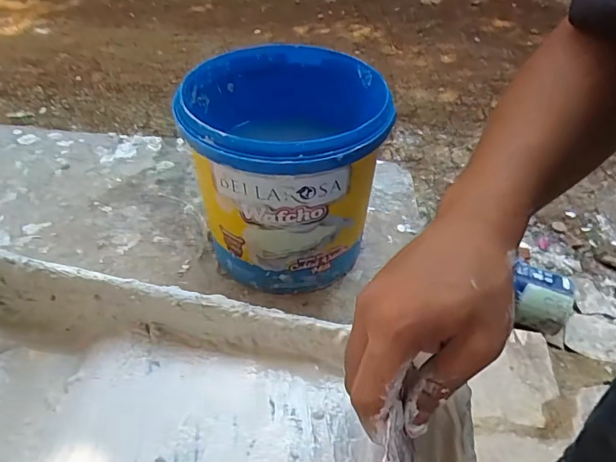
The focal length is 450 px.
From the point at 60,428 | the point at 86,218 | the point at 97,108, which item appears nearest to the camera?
the point at 60,428

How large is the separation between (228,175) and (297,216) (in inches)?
2.28

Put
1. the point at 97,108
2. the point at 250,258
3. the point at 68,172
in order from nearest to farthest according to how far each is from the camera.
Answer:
1. the point at 250,258
2. the point at 68,172
3. the point at 97,108

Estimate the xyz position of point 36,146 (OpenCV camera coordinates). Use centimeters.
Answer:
(-33.8, -10.5, 55.6)

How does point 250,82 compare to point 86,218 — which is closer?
point 250,82

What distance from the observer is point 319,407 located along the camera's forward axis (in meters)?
0.30

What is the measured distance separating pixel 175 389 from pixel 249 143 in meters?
0.17

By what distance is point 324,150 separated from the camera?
0.953 ft

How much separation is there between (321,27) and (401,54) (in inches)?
19.76

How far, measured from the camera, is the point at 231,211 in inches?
13.57

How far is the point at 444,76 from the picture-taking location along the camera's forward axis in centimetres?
207.8

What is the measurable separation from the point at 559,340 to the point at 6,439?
1.16 m

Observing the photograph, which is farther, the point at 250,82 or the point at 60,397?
the point at 250,82

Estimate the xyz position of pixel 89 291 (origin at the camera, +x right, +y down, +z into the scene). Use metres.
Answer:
(-0.154, 0.043, 0.315)

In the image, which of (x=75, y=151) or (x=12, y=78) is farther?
(x=12, y=78)

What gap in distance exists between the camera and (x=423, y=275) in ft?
0.70

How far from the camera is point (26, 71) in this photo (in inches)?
83.16

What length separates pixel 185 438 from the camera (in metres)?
0.28

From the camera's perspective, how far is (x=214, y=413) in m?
0.29

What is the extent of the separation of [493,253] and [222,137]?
179mm

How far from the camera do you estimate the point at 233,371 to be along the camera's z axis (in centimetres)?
31.3

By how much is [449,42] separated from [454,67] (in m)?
0.27

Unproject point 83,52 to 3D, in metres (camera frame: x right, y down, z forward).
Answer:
(-1.130, -0.899, 2.250)
